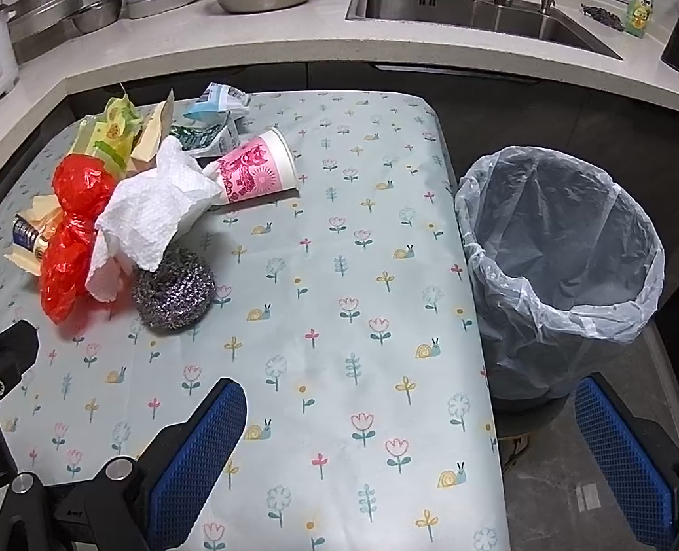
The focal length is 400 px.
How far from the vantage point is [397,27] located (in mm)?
603

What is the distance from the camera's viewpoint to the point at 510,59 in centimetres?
56.0

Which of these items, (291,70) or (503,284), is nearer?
(503,284)

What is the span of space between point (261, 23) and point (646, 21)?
1.044 m

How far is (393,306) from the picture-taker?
32.5 cm

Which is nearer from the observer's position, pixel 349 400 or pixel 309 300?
pixel 349 400

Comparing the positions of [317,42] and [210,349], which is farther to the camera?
[317,42]

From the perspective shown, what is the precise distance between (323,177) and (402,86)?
0.315 m

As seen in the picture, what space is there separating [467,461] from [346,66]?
0.602m

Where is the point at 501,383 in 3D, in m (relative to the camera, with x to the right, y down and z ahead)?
(0.174, 0.120, 0.410)

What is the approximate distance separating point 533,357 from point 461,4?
38.53 inches

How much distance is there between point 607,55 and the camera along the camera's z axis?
635 millimetres

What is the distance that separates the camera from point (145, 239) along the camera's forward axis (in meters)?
0.274

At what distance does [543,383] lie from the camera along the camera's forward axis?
38.3cm

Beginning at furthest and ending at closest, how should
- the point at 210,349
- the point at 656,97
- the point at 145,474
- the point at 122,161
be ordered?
the point at 656,97
the point at 122,161
the point at 210,349
the point at 145,474

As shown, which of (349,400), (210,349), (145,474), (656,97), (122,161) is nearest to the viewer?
(145,474)

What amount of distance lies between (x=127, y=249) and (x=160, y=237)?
30 mm

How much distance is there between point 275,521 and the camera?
22.6 cm

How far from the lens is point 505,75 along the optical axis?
0.591 meters

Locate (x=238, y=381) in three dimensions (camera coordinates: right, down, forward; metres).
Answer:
(-0.077, 0.078, 0.292)

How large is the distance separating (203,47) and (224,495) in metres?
0.643

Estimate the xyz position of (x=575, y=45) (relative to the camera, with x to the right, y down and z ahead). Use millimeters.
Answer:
(538, -560, 736)

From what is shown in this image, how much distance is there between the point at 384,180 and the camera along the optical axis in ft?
1.406
